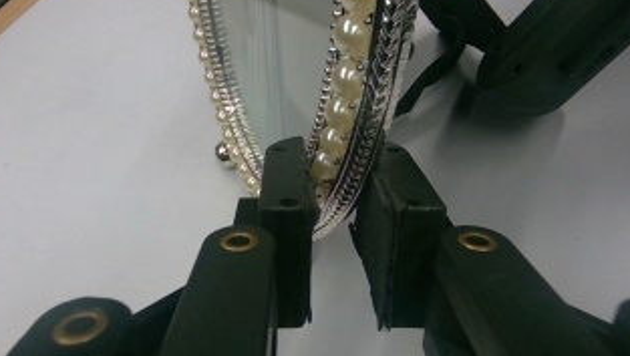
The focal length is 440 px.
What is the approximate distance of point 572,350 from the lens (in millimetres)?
54

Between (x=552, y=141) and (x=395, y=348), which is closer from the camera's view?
(x=395, y=348)

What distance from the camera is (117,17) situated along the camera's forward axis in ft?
0.98

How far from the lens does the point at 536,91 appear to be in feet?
0.43

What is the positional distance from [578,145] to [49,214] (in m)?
0.23

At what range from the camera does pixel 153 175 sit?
20.3 cm

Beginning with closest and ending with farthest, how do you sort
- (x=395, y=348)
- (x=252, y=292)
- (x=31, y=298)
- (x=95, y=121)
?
1. (x=252, y=292)
2. (x=395, y=348)
3. (x=31, y=298)
4. (x=95, y=121)

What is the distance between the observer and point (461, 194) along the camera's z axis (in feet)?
0.52

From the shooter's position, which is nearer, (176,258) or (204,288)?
(204,288)

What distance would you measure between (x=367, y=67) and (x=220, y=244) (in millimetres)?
43

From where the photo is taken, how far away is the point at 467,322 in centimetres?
6.4

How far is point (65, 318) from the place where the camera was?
60 millimetres

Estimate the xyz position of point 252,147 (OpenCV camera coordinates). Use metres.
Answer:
(-0.022, -0.011, 0.155)

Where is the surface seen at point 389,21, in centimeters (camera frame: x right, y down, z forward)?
(1.3, -2.8, 8.1)

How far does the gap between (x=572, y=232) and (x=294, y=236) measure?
0.10 metres

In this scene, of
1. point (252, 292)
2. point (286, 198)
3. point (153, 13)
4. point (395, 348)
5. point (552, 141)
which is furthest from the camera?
point (153, 13)

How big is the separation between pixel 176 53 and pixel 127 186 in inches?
3.65

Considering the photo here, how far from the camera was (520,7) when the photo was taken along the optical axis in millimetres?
204

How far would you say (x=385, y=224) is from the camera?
0.281ft

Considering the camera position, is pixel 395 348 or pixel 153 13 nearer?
pixel 395 348

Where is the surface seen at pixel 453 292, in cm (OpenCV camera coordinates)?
(2.2, 1.9, 7.1)

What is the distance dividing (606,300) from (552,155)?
2.10 inches

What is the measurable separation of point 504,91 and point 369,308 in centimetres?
8.0
